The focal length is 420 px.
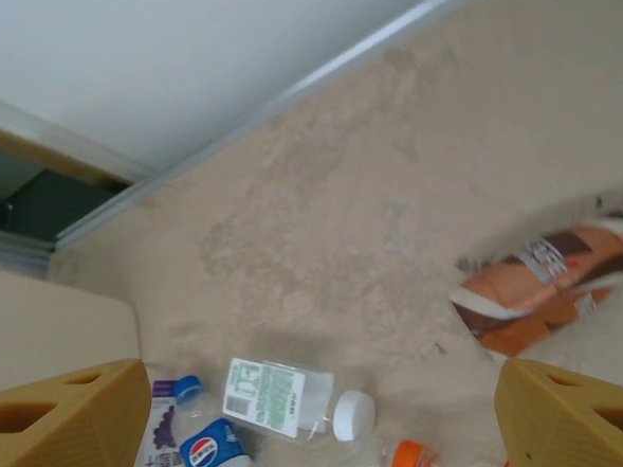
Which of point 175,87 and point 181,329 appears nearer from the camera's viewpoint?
point 181,329

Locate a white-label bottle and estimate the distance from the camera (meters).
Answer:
(280,399), 0.370 meters

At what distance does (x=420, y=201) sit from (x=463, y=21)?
0.194 m

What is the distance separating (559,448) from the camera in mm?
70

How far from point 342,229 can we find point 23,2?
0.449m

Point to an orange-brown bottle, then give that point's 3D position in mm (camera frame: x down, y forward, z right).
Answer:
(554, 284), at (31, 253, 150)

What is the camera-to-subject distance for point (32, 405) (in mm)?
73

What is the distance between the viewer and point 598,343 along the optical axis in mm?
278

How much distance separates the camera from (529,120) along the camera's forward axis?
1.139ft

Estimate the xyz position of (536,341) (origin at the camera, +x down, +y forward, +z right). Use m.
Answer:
(0.072, 0.273, 0.150)

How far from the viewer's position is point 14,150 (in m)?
0.706

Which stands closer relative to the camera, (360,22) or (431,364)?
(431,364)

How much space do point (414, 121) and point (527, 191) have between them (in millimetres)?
135

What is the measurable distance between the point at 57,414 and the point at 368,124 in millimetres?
422

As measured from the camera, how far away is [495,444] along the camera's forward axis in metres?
0.298

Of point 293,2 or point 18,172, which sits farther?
point 18,172

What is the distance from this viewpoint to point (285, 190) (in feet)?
1.636

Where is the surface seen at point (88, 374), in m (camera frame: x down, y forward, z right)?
(0.028, 0.085, -0.045)

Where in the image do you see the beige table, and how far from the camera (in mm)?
(406,167), 407 mm

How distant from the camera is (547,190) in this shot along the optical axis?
324mm
